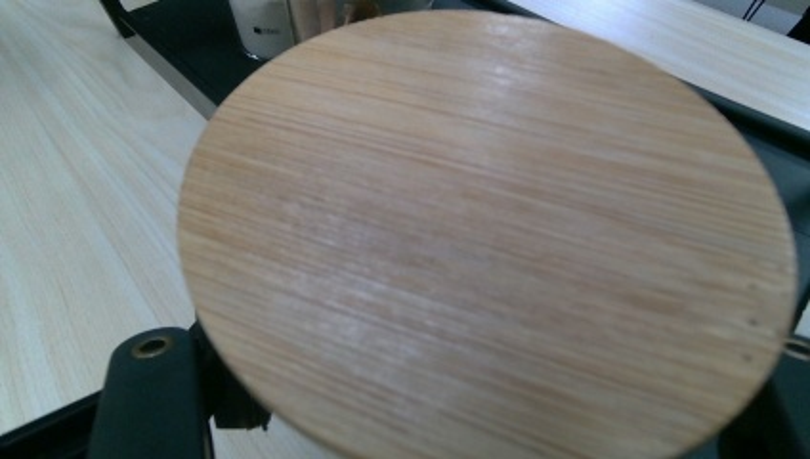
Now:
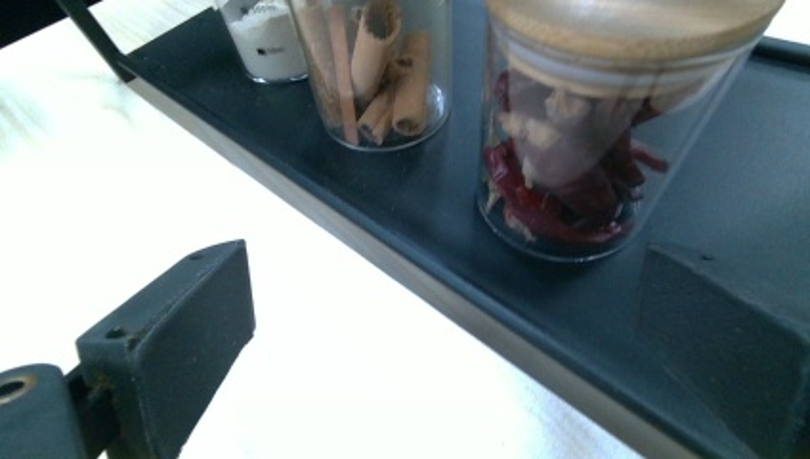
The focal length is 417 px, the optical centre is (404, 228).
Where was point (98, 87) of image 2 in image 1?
[96, 38]
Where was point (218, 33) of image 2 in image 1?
[220, 6]
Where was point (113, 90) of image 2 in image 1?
[111, 44]
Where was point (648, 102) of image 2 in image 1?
moved
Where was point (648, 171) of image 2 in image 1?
moved
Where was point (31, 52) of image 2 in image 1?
out of view
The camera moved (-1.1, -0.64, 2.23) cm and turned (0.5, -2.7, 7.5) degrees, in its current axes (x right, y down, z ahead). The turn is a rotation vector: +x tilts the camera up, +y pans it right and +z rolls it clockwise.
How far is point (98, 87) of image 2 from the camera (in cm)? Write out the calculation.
Match in image 1: (96, 38)
Lens distortion: small
Without the rotation = (96, 38) rotated by (-0.5, 2.7, -7.5) degrees = (106, 88)
Disparity in x = 106 - 98 = 8 px, too small to triangulate
Depth ≈ 27.2 cm
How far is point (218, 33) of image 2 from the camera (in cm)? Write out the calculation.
Match in image 1: (220, 6)
Lens distortion: small
Without the rotation = (220, 6) rotated by (-0.5, 2.7, -7.5) degrees = (217, 39)
Disparity in y = 39 - 33 = 6 px, too small to triangulate
Depth ≈ 27.1 cm
